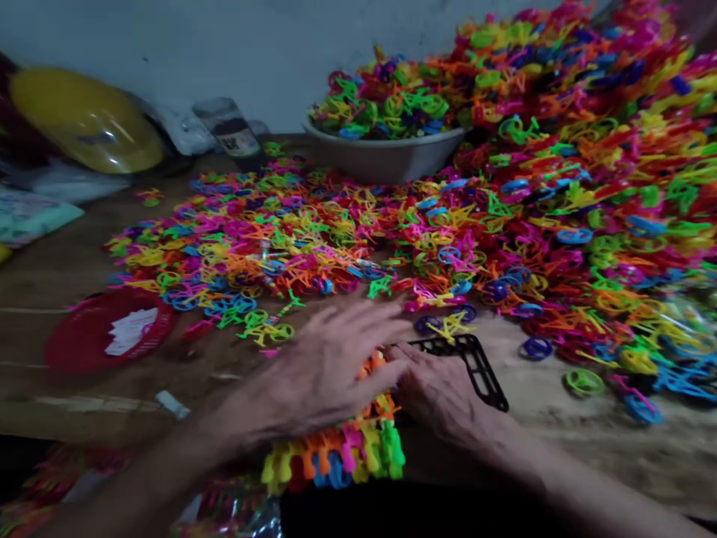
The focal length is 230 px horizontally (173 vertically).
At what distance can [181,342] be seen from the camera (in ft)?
1.170

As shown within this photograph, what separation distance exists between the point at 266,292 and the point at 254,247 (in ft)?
0.302

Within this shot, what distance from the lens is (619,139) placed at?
23.7cm

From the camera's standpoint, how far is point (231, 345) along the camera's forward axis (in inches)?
13.23

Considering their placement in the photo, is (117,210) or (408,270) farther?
(117,210)

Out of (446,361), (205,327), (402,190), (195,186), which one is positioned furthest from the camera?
(195,186)

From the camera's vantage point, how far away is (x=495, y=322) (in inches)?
11.88

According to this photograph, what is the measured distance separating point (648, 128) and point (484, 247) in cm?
23.4

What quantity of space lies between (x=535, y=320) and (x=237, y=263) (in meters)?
0.418

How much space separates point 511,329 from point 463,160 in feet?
1.232

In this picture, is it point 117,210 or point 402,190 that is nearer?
point 402,190

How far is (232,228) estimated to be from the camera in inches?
16.52

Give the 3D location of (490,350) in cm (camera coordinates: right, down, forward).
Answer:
(16.3, 13.2, 27.7)

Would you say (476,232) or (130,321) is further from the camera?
(130,321)

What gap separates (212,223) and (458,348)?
18.63 inches

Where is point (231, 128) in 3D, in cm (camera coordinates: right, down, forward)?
(-26.5, -39.6, 51.6)

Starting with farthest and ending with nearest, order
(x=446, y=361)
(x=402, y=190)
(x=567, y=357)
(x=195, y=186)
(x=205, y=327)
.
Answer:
1. (x=195, y=186)
2. (x=402, y=190)
3. (x=205, y=327)
4. (x=567, y=357)
5. (x=446, y=361)

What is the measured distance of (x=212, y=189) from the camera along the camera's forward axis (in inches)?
21.58

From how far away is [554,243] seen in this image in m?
0.268

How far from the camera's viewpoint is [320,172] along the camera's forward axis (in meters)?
0.522

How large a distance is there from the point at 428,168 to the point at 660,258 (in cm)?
38.0

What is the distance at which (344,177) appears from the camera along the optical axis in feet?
1.684

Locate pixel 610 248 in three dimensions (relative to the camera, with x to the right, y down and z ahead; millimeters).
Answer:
(299, -32, 253)
